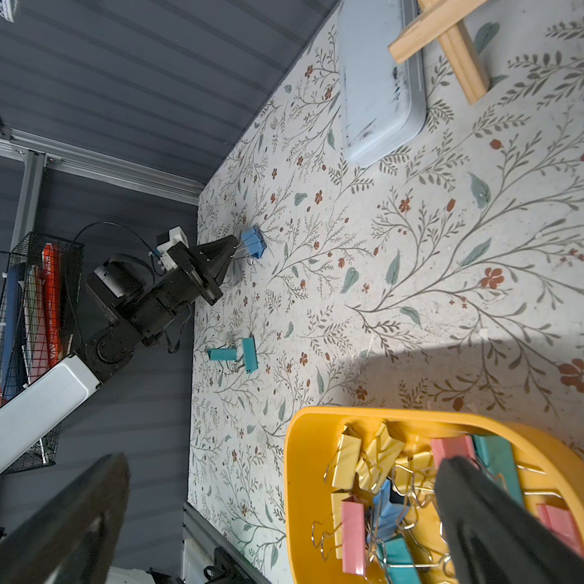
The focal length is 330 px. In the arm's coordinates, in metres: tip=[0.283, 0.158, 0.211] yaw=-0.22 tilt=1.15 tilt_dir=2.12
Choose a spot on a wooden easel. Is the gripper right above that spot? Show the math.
Wooden easel: pixel (440, 23)
Going straight down, the gripper lands at: (515, 432)
Error right in the picture ≈ 0.003 m
Error up in the picture ≈ 0.231 m
Picture right, in the arm's axes = (cos(yaw), sin(yaw)) = (cos(-0.22), sin(-0.22)) = (0.976, -0.218)
Picture up, in the arm's axes = (-sin(yaw), cos(yaw)) = (0.218, 0.976)
Move = error right × picture right + error up × picture up = 0.003 × (0.976, -0.218) + 0.231 × (0.218, 0.976) = (0.053, 0.225) m
New position = tip + move = (0.283, 0.158) + (0.053, 0.225) = (0.336, 0.383) m
Distance to move = √(0.053² + 0.225²) = 0.231 m
Lined up (within 0.02 m)? 0.231 ≥ 0.02, so no
